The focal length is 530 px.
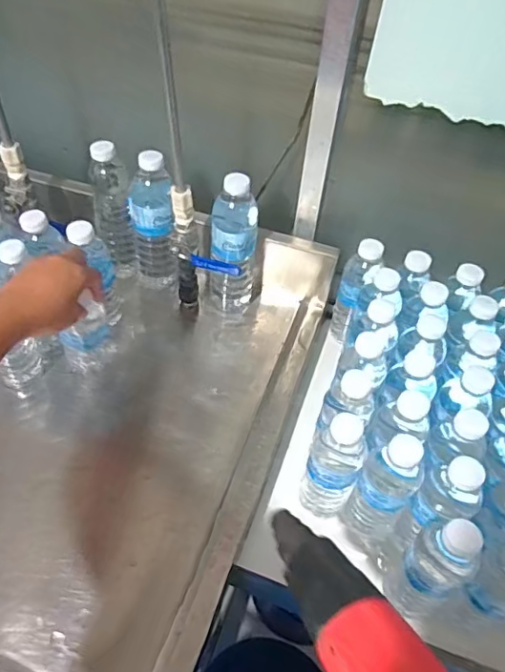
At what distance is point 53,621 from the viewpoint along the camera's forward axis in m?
0.509

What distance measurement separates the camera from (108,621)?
514mm

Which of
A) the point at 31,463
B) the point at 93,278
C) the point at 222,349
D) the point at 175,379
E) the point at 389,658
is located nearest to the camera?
the point at 389,658

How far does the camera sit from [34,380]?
0.702 metres

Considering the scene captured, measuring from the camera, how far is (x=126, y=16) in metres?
0.838

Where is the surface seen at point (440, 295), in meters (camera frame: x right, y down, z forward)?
(0.227, -0.048, 0.662)

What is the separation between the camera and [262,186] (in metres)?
0.765

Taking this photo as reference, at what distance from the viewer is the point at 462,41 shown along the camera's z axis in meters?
0.573

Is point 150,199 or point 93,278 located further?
point 150,199

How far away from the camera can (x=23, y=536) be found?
570mm

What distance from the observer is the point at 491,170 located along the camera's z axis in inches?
34.05

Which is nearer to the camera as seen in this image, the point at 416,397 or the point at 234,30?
the point at 416,397

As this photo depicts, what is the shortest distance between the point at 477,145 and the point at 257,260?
409 mm

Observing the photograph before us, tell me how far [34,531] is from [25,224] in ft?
1.202

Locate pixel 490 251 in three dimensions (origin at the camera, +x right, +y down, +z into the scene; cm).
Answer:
(29.5, -10.5, 68.7)

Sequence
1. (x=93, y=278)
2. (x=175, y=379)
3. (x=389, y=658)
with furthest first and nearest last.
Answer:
(x=175, y=379) → (x=93, y=278) → (x=389, y=658)

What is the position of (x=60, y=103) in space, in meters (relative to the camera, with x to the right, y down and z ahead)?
(-0.314, -0.380, 0.870)

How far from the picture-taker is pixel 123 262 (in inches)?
32.36

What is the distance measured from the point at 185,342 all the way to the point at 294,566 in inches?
17.85

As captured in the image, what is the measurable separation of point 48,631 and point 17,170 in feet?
1.872

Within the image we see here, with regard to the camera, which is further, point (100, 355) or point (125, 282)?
point (125, 282)

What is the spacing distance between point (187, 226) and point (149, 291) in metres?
0.177

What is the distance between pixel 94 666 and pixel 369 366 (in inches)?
16.21
